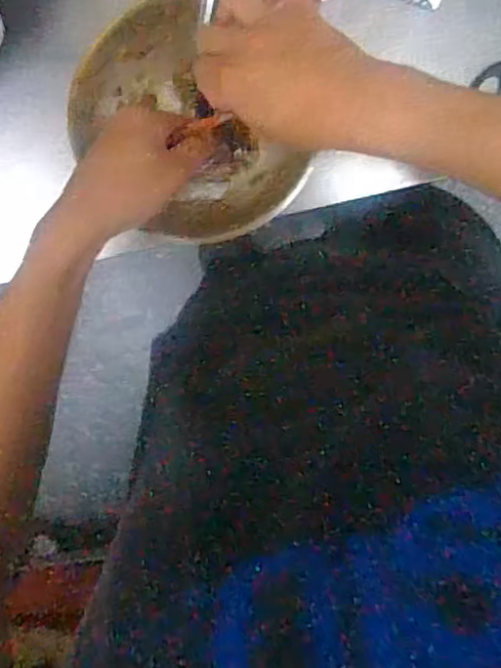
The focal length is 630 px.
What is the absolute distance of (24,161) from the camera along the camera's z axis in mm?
641

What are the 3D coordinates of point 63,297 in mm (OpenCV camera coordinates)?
(-117, -25, 389)

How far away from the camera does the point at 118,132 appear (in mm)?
399

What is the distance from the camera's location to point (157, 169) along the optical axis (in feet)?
1.33

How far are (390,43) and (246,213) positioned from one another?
20.5 cm

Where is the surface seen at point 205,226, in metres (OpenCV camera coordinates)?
(-0.034, -0.082, 0.458)

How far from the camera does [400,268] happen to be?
427 millimetres

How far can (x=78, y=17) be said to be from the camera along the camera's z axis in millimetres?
589

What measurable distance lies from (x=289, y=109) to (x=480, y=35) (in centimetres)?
25.3

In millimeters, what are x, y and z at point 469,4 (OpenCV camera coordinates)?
(183, -277, 503)

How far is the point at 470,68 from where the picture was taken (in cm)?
51.5

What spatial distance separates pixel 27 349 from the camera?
1.236ft

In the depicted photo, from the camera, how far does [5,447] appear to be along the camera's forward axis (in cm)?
37.6

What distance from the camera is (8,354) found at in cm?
37.0
